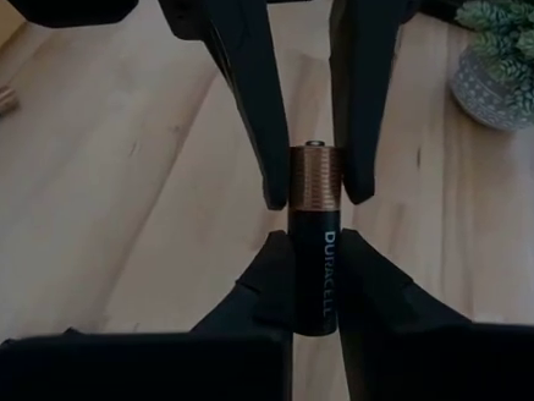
1. Estimate the Duracell battery's real width, not how big it looks in the image.
1.1cm
2. the depth at the Duracell battery?
9.7cm
3. How long is the Duracell battery, measured along its longest visible side?
4.9cm
